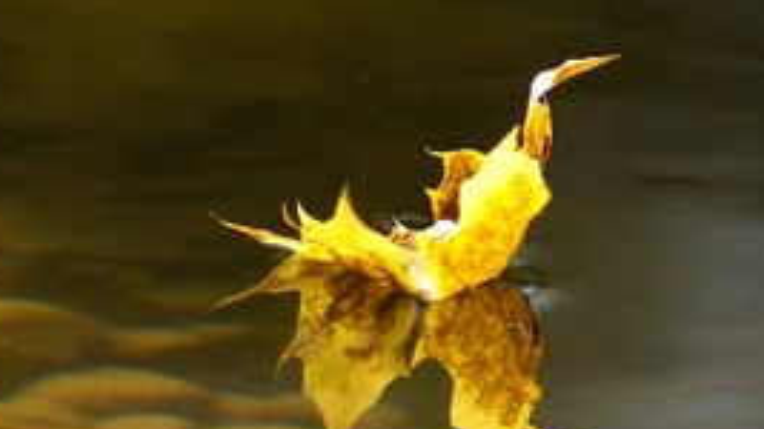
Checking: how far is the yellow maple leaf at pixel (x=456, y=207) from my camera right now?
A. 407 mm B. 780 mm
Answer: B
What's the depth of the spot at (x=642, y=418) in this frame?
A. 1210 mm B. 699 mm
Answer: B
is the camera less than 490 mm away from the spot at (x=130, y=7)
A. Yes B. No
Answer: B
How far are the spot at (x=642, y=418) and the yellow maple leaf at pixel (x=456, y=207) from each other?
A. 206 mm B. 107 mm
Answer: B
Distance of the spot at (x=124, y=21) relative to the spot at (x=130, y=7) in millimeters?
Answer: 12 mm.
